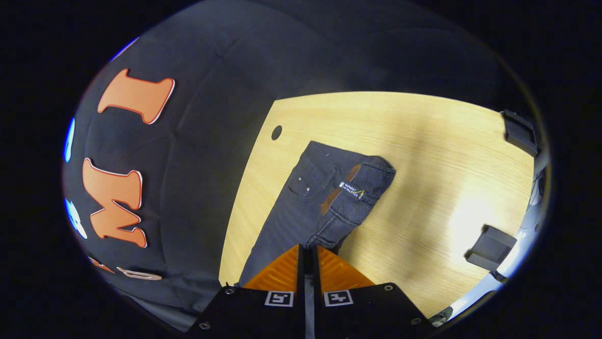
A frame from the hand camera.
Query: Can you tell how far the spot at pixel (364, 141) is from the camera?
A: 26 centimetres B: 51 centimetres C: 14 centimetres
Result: A
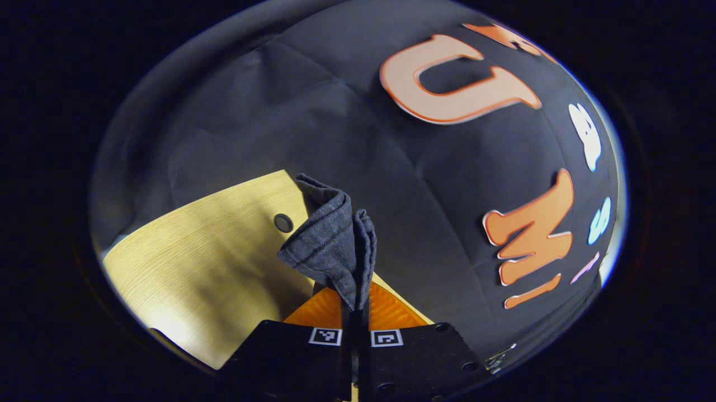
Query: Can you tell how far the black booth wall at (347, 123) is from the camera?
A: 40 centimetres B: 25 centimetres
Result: A
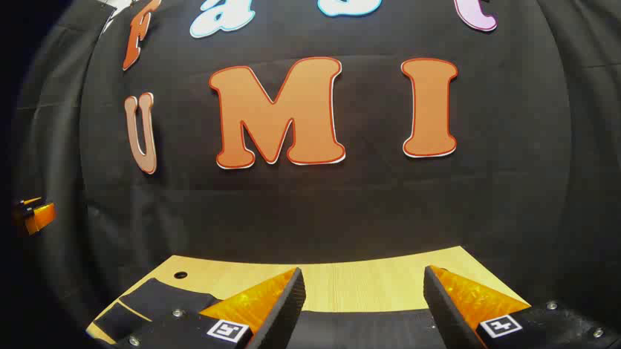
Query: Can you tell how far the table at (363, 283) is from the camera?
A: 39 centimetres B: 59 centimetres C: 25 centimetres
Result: B
